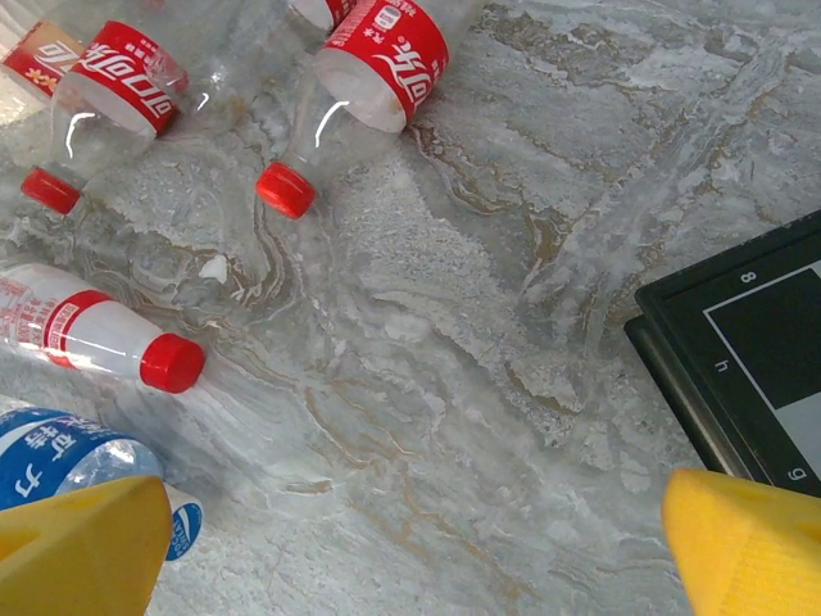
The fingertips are 0.140 meters off the floor.
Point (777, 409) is 0.041 meters above the floor.
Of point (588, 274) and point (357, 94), point (588, 274) is lower.
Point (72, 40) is 0.053 meters above the floor.
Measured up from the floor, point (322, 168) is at 0.027 meters.
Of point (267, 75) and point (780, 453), point (780, 453) is higher.
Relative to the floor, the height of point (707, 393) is 0.041 meters.
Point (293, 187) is 0.040 meters above the floor.
